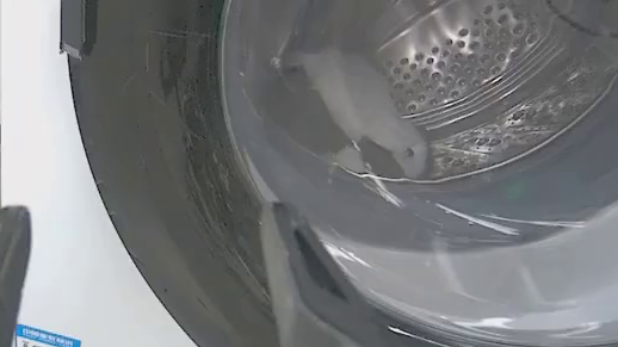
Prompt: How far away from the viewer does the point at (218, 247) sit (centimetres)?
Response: Close to 43cm.

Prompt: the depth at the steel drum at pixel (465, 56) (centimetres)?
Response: That's 43cm.

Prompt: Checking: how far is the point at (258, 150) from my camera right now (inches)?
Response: Close to 17in.

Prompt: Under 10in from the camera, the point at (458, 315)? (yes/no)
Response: No

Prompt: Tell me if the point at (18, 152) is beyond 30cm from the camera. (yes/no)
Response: Yes

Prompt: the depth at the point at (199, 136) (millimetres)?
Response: It's roughly 402mm from the lens.

